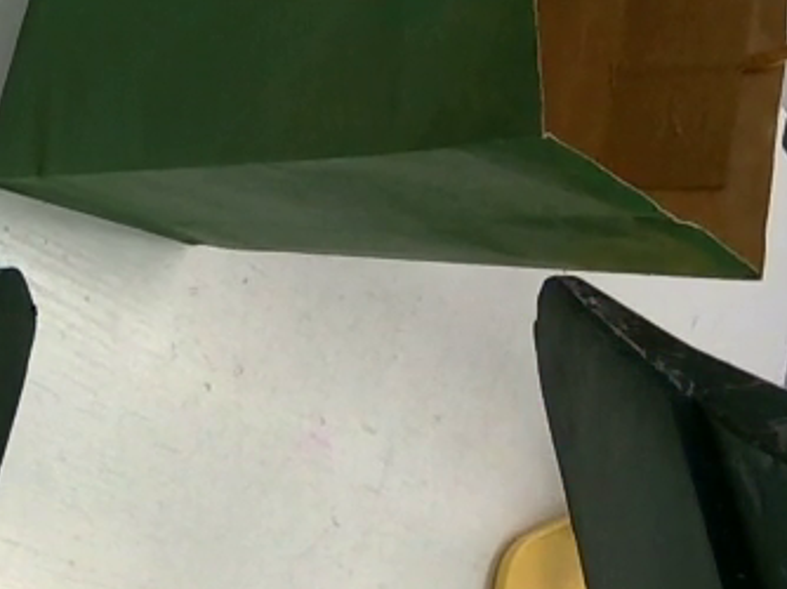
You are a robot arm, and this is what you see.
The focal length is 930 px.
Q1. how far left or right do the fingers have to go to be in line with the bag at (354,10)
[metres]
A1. Approximately 0.015 m to the right.

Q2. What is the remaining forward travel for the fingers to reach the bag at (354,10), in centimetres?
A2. Something like 9.3 cm.

